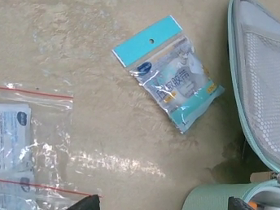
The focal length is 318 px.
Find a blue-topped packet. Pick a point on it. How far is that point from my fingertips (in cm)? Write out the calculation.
Where the fingertips would meet: pixel (162, 203), depth ≈ 14.8 cm
Blue-topped packet: pixel (171, 75), depth ≈ 30.0 cm
Forward = object depth - fingertip depth = 30.0 - 14.8 = 15.2 cm
Right of the fingertips ≈ 0.0 cm
Down from the fingertips ≈ -9.6 cm
Straight-line distance = √(forward² + right² + down²) = √(15.2² + 0.0² + (-9.6)²) = 18.0 cm
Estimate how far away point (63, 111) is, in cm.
25.4
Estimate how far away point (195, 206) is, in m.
0.280
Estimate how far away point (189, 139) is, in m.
0.315
